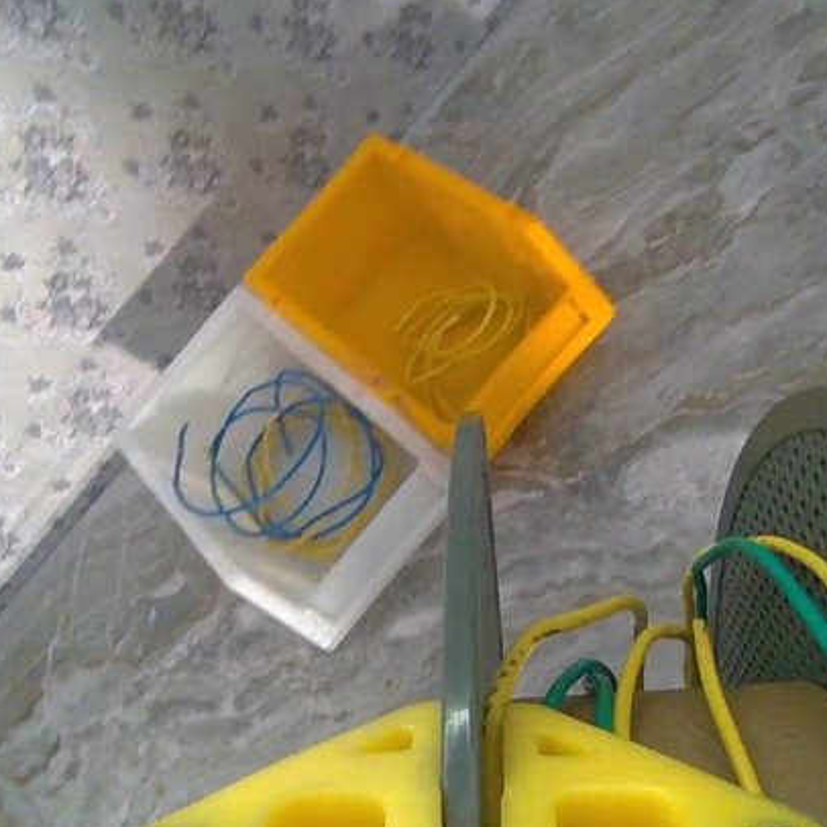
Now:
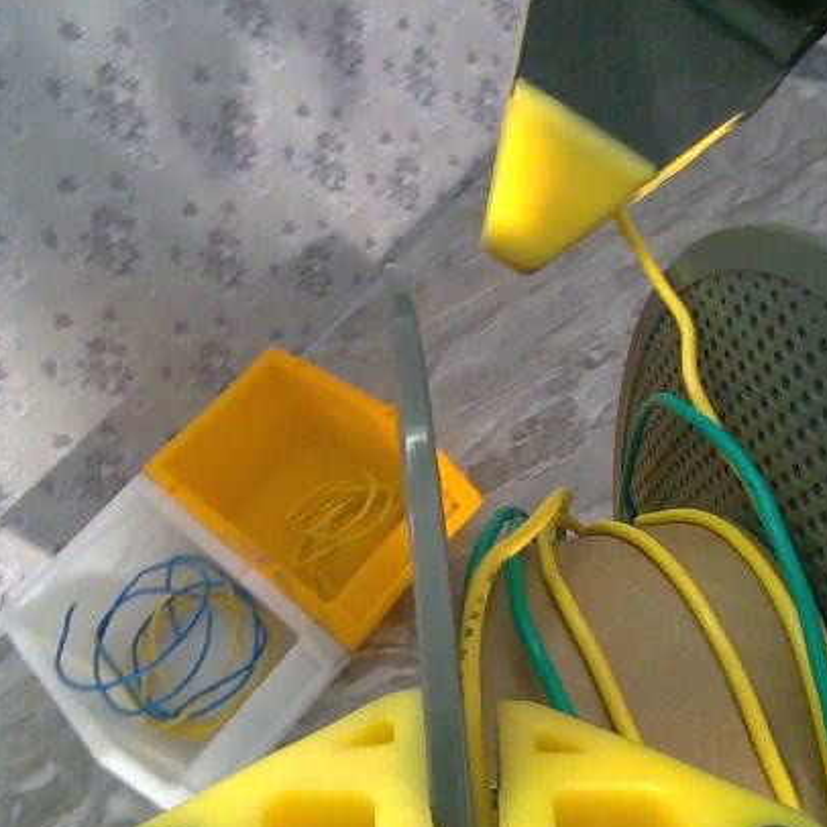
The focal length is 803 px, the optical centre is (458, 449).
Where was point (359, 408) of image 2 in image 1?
[476, 207]
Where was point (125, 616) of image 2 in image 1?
[236, 434]
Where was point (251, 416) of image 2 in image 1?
[353, 216]
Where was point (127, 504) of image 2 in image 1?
[228, 318]
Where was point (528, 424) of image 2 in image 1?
[666, 220]
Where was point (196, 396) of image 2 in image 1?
[290, 192]
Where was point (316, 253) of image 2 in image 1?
[414, 14]
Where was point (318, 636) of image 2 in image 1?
[438, 461]
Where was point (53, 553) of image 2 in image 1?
[159, 367]
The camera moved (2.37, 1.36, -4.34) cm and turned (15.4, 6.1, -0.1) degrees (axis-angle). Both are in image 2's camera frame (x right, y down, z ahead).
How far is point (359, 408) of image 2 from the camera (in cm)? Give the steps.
In image 1: (476, 207)
Lens distortion: small
With the camera's turn undone = (476, 207) rotated by (-15.4, -6.1, 0.1) degrees = (391, 430)
Disparity in x = 391 - 359 = 32 px
Pixels from centre = 391 - 458 = -67 px
Depth = (focal length × move right - pixels from centre × move ahead) / disparity = (803 × 2.37 - (-67) × (-4.34)) / 32 = (1903.11 - 290.78) / 32 = 1612.33 / 32 = 50.4 cm
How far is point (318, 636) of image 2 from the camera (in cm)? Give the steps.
In image 1: (438, 461)
Lens distortion: small
With the camera's turn undone = (438, 461) rotated by (-15.4, -6.1, 0.1) degrees = (349, 684)
Disparity in y = 684 - 636 = 48 px
Pixels from centre = 684 - 449 = 235 px
Depth = (focal length × move down - pixels from centre × move ahead) / disparity = (803 × 1.36 - 235 × (-4.34)) / 48 = (1092.08 - (-1019.9)) / 48 = 2111.98 / 48 = 44.0 cm
